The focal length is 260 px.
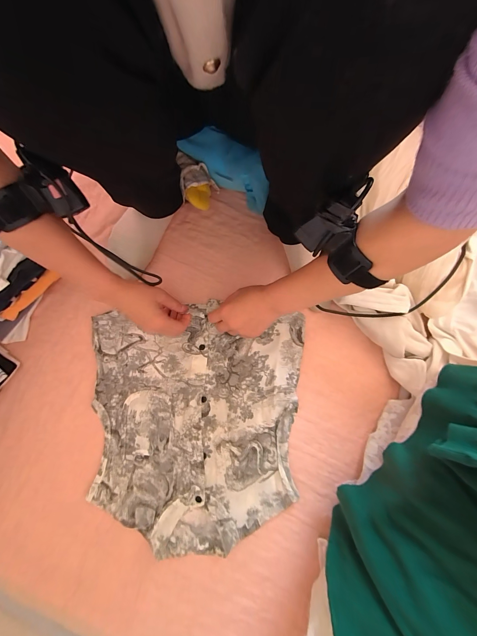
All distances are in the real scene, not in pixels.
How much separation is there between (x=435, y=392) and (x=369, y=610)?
262mm

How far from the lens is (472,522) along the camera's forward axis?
26.4 cm

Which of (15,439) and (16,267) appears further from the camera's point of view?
(15,439)

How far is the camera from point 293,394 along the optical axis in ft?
1.459

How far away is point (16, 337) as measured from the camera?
46.3cm

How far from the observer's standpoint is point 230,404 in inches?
17.88

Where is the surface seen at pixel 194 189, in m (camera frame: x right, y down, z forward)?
(-0.077, -0.226, 0.461)

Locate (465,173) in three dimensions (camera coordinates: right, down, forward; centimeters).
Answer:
(14.8, -9.4, 17.3)

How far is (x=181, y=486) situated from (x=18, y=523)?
260mm

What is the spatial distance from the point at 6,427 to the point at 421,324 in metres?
0.741

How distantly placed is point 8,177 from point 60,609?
1.975ft

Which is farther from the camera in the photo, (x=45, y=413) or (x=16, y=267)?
(x=45, y=413)

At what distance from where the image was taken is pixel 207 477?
1.420 ft

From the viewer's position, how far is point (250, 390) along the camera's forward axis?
0.458 meters

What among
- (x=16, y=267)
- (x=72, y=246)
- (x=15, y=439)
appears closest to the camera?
(x=72, y=246)

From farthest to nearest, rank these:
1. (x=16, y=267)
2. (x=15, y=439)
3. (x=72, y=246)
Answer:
(x=15, y=439)
(x=16, y=267)
(x=72, y=246)

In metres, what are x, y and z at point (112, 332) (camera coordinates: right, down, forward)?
(-0.225, 0.026, 0.466)

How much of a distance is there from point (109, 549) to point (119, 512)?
0.221 feet

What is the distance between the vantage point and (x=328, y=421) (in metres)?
0.455

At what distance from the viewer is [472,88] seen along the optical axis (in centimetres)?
13.4

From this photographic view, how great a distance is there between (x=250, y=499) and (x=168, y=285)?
0.393 metres

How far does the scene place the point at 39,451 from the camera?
0.438m

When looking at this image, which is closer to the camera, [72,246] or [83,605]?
[72,246]
